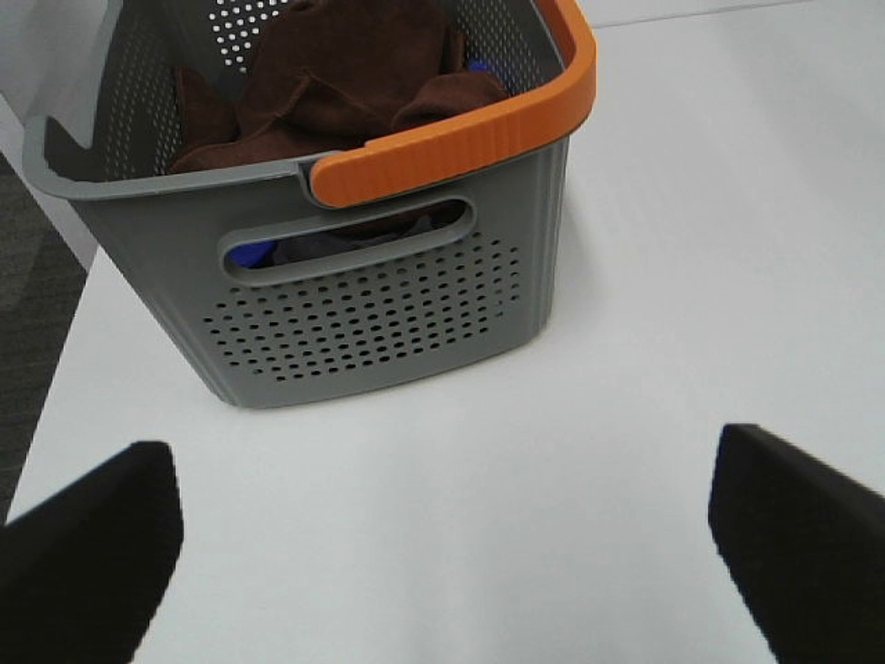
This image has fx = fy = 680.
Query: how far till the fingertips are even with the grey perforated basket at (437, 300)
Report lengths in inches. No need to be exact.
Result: Counting only the direction the gripper points, the grey perforated basket at (437, 300) is ahead of the jaw tips by 10 in.
